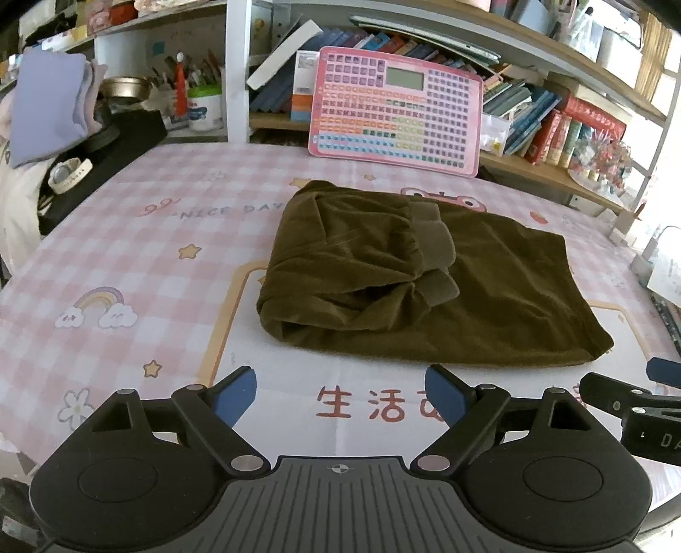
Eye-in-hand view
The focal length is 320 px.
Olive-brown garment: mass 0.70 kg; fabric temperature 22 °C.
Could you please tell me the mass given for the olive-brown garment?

0.70 kg

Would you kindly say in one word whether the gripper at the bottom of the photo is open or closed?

Open

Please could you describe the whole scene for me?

A partly folded olive-brown velvety garment lies on a table with a pink and white checked cover decorated with stars, clouds and a rainbow. Behind it stands a pink panel with rows of colourful buttons, in front of shelves filled with books and other items. Black gripper parts are visible along the bottom and right edge.

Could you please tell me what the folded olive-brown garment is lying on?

The pink checked tablecloth

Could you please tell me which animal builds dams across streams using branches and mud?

The beaver

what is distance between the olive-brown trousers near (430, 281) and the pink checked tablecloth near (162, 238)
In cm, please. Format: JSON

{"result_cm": 28.7}

